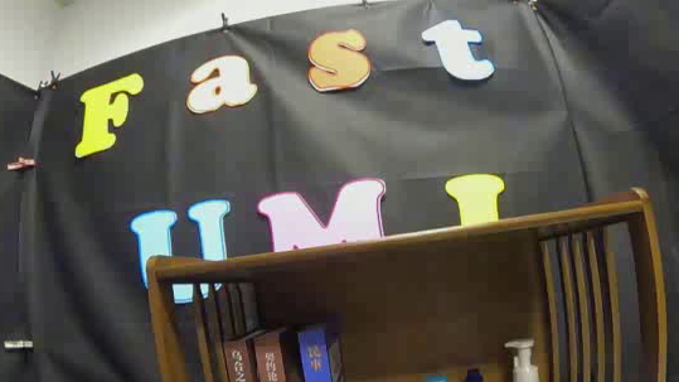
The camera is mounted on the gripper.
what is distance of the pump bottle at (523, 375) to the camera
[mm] about 563 mm
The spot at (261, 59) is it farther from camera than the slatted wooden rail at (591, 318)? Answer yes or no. yes
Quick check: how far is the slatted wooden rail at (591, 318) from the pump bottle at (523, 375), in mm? about 157 mm
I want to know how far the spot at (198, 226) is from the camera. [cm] about 115.9 cm
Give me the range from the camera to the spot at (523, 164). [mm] about 1159 mm
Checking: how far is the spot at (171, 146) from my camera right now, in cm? about 123.7 cm
